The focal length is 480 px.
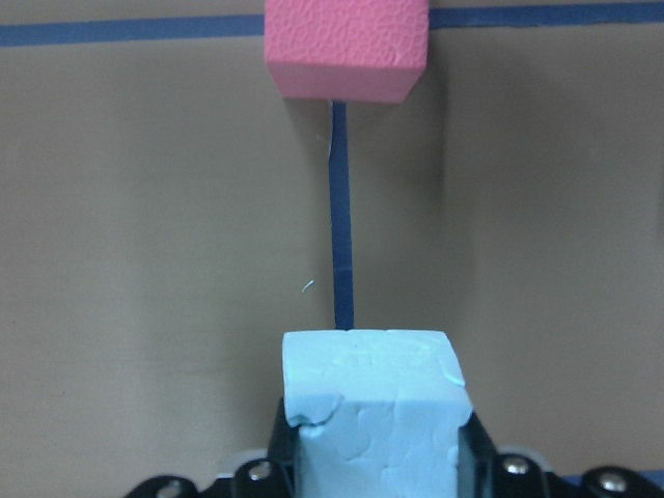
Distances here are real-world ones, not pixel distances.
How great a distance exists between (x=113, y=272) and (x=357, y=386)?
0.154 m

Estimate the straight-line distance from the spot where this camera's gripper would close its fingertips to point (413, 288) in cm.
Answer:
9.6

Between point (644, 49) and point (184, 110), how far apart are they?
0.227 meters

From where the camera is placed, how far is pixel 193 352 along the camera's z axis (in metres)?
0.245

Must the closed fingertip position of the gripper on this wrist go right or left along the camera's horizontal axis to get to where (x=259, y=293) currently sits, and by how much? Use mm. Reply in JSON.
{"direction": "left", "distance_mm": 50}

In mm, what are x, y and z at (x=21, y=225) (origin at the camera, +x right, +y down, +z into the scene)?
(-155, -13, 237)

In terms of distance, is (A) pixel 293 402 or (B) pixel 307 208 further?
(B) pixel 307 208

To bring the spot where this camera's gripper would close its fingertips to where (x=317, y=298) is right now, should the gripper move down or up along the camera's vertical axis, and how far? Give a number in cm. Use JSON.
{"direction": "up", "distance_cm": 3.4}

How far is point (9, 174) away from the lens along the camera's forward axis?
0.768ft

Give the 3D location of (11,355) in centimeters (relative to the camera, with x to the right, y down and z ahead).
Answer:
(-16.4, 5.3, 24.3)

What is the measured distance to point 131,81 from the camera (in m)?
0.231

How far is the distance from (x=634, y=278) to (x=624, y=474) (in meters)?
0.173

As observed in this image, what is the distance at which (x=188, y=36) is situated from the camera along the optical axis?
23.0 centimetres

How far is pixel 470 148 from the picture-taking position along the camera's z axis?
23.7cm

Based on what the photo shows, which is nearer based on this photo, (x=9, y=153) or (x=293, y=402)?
(x=293, y=402)

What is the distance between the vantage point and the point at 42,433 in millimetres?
247

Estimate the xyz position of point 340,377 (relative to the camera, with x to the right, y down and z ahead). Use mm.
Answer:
(2, 39, 149)

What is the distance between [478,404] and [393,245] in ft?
0.310

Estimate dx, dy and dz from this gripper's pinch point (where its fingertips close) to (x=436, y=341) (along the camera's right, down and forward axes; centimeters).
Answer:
(2.4, -2.5, 1.4)

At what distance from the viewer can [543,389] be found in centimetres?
25.0

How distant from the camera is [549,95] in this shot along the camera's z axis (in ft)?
0.773

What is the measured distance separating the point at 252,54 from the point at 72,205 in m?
0.115

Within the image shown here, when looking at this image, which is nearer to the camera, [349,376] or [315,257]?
[349,376]

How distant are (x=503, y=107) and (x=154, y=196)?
0.581ft

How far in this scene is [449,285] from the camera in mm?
244
